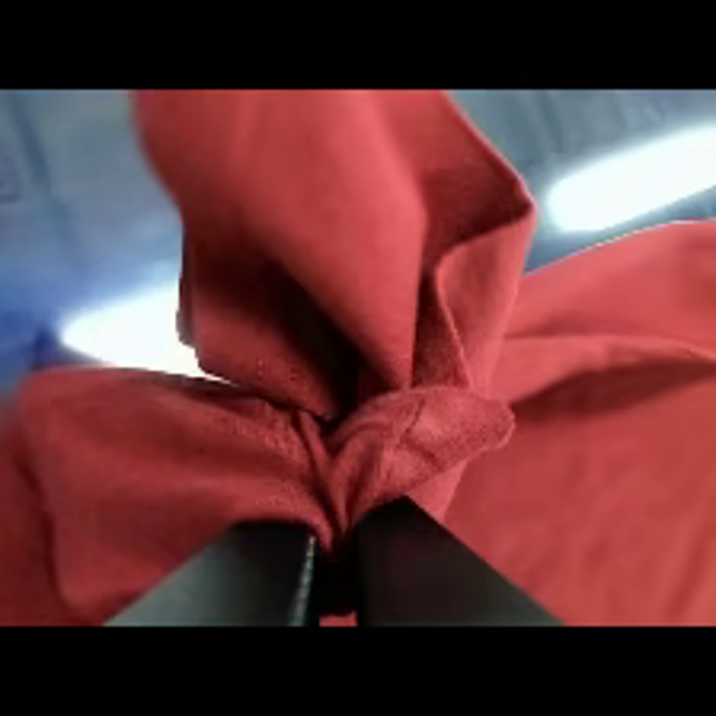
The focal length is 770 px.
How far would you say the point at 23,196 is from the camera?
283mm

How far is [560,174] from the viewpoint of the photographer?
401mm

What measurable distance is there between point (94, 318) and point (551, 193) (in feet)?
0.785

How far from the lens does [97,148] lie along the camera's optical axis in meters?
0.298

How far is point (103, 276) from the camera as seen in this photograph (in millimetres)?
291

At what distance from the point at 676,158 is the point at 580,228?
9.3 cm

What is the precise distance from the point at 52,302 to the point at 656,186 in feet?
1.076

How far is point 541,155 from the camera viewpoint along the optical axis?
396 millimetres

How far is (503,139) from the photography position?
38.7 centimetres

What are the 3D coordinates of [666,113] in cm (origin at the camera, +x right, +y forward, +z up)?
(19.3, 44.6, 15.0)

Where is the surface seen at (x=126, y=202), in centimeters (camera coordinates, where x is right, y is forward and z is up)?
(-8.1, 29.9, 6.5)

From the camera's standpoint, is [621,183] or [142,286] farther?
[621,183]

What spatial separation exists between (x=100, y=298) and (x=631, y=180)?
293 mm

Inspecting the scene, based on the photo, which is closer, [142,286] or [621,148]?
[142,286]

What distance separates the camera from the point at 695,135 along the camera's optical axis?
45.0 cm

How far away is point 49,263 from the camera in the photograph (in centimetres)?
28.3

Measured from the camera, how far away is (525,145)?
39.3cm

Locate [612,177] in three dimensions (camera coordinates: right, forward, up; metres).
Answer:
(0.150, 0.414, 0.104)

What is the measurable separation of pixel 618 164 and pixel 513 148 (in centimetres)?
7.1
